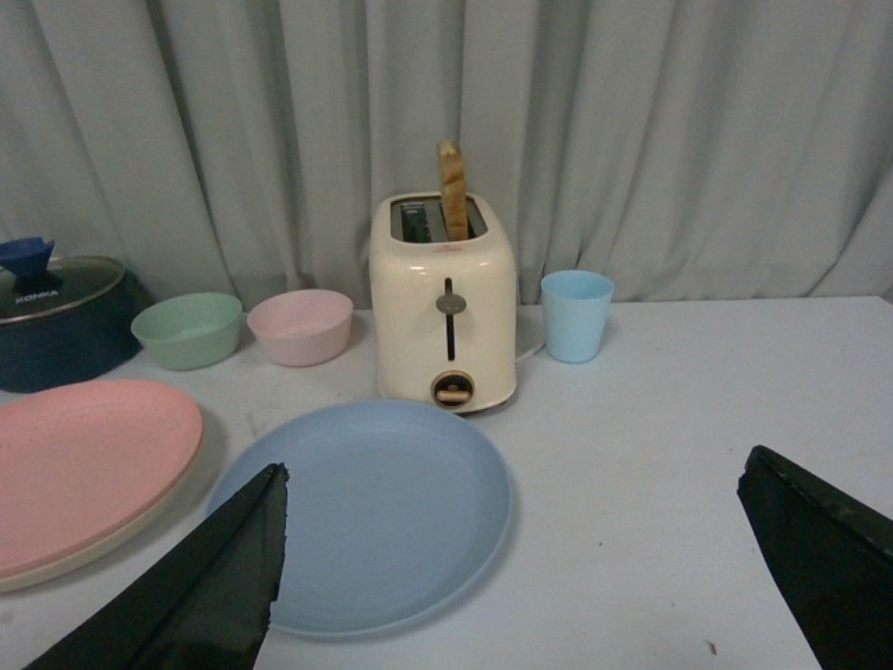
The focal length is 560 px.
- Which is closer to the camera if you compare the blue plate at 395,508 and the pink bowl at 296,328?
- the blue plate
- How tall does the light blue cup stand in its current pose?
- around 8.2 cm
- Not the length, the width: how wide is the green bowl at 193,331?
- around 11.3 cm
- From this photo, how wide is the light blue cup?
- around 6.5 cm
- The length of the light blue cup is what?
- around 10.5 cm
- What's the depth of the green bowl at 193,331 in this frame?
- around 67.3 cm
